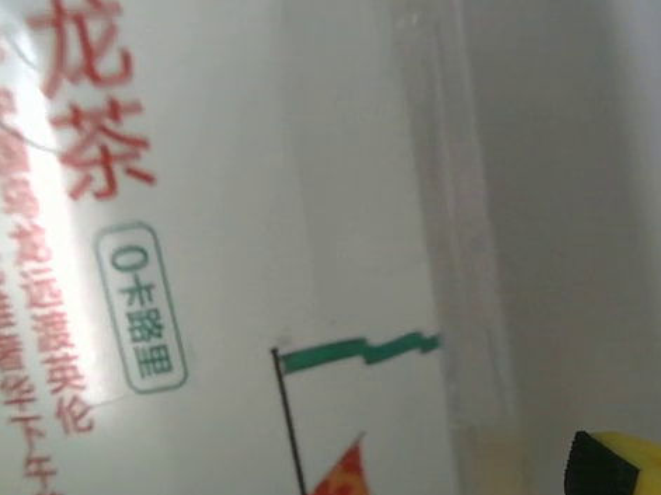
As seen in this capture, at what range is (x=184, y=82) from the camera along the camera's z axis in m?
0.04

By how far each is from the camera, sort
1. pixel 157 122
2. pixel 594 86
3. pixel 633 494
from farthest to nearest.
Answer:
pixel 594 86
pixel 633 494
pixel 157 122

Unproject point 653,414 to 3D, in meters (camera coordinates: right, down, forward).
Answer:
(0.064, 0.033, 0.109)

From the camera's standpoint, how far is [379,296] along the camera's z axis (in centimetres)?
4.6

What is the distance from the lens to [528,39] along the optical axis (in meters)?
0.10

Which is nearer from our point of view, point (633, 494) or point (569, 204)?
point (633, 494)

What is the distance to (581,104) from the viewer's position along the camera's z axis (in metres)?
0.10

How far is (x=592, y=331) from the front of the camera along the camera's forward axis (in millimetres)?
107

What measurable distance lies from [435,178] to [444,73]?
1.9 centimetres

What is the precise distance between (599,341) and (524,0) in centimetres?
6.4

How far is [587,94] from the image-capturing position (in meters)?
0.10

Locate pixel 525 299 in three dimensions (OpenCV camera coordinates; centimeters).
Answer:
(3.7, 1.0, 10.6)

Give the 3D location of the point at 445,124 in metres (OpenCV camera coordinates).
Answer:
(0.021, -0.022, 0.100)

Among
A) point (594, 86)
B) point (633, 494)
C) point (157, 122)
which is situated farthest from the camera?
point (594, 86)

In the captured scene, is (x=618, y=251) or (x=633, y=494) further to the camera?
(x=618, y=251)

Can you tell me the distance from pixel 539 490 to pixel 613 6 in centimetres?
9.3

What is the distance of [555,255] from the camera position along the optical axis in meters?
0.10

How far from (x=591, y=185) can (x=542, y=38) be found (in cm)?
2.8

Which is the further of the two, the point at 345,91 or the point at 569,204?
the point at 569,204

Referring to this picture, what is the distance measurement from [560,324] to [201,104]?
0.293 ft

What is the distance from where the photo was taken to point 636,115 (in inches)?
3.92

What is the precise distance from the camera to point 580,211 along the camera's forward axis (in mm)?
103

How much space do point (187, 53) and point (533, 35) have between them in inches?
3.07
